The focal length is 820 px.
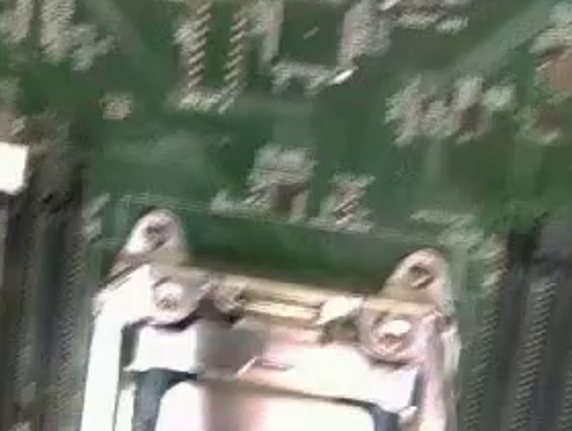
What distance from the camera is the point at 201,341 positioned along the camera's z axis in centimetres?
17.3

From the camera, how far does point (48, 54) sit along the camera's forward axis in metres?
0.17

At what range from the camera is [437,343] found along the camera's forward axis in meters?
0.18

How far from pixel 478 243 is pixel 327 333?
0.122ft

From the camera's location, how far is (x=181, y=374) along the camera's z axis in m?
0.18

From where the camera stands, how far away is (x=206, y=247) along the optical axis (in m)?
0.18

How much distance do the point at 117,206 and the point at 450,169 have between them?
0.07 metres

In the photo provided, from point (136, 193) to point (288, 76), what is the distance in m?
0.04

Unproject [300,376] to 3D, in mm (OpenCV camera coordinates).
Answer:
(3, 34, 175)

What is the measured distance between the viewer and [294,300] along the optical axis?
174mm

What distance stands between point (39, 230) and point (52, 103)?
2.8cm

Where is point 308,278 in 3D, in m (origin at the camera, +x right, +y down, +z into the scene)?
(0.004, 0.013, 0.178)

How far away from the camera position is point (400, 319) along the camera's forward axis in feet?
0.57

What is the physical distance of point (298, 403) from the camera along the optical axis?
0.18 m

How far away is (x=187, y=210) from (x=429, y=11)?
0.07 metres

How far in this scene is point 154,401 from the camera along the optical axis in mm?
177

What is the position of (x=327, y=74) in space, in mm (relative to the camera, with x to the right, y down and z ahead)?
(8, -29, 170)

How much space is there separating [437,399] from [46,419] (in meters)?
0.09
